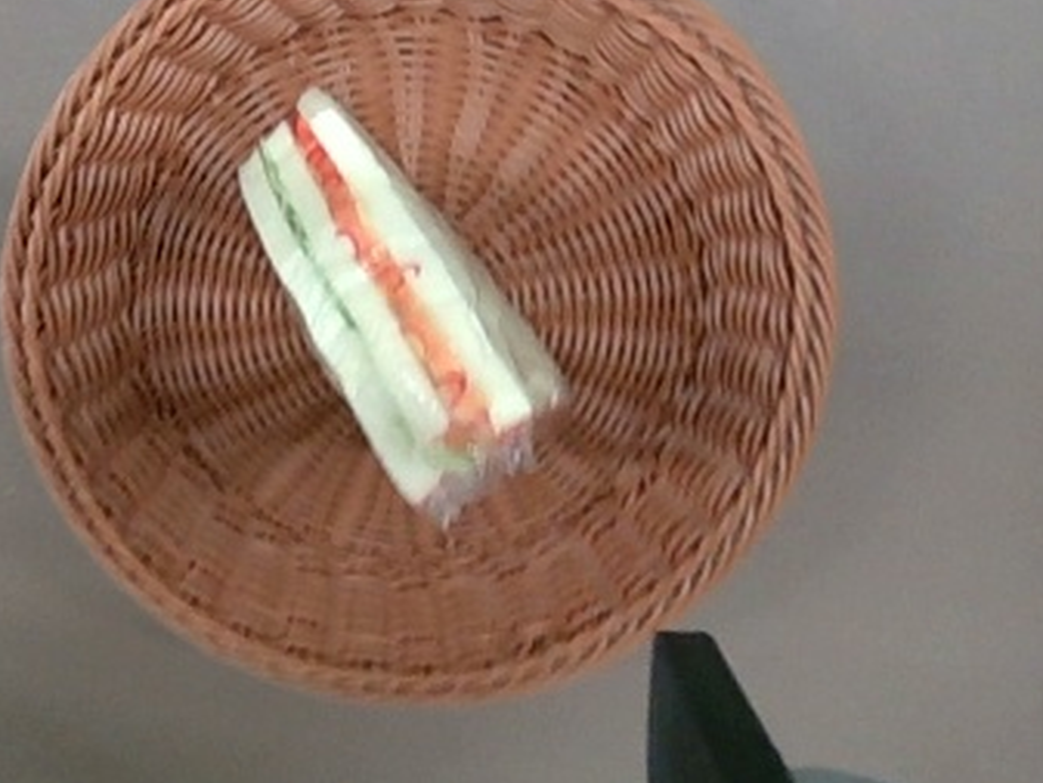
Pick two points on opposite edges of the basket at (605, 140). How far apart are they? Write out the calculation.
True size ≈ 29.0 cm
Edge pixels: (1, 300), (834, 300)
Apparent size = 834 − 1 = 833 px
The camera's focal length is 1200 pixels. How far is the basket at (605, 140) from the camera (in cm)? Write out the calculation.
Depth = focal length × true size ÷ apparent size = 1200 × 29.0 ÷ 833 = 41.8 cm
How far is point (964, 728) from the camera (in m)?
0.51
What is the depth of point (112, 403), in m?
0.46
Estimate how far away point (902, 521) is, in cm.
49.3
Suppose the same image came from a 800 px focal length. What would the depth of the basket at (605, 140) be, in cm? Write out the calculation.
Depth = focal length × true size ÷ apparent size = 800 × 29.0 ÷ 833 = 27.9 cm
